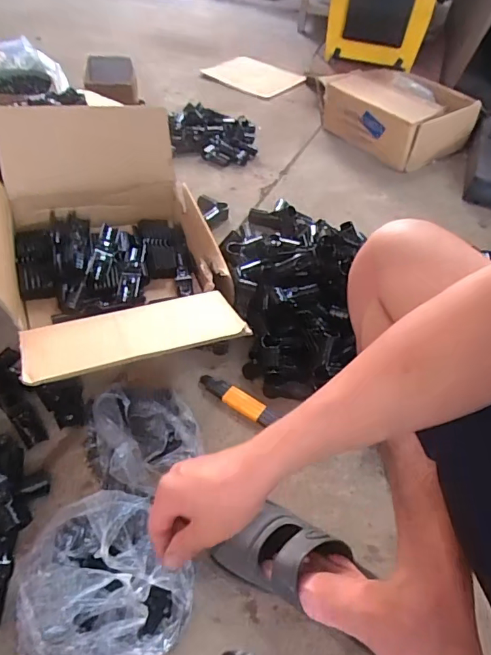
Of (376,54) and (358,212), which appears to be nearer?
(358,212)

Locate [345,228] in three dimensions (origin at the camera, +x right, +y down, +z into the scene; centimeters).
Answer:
(21.4, -21.3, 101.9)

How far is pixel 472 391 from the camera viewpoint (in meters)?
0.367

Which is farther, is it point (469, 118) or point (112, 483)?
point (469, 118)

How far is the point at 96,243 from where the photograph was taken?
894mm

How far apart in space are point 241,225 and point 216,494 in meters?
0.796

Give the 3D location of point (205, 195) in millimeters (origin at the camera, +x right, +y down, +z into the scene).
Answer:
(-101, -333, 1189)

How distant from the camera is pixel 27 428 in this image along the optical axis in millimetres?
706

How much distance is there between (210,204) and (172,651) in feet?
2.916

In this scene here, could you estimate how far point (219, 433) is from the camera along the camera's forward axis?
0.735 m

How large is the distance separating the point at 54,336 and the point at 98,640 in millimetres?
380

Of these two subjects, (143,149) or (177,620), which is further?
(143,149)

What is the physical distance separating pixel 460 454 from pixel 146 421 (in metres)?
0.434

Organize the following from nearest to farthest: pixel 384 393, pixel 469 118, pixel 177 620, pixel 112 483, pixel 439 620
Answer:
pixel 384 393 → pixel 439 620 → pixel 177 620 → pixel 112 483 → pixel 469 118

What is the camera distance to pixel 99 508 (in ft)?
1.915

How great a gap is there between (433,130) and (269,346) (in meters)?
0.871

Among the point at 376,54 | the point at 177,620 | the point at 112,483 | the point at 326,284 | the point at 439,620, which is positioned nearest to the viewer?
the point at 439,620

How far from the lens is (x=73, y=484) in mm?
665

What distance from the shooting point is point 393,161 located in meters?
1.314

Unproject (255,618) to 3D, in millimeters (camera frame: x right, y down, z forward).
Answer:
(12, 352, 566)

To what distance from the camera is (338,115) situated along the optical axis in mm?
1384

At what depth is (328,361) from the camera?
29.84 inches

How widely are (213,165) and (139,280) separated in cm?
57.4
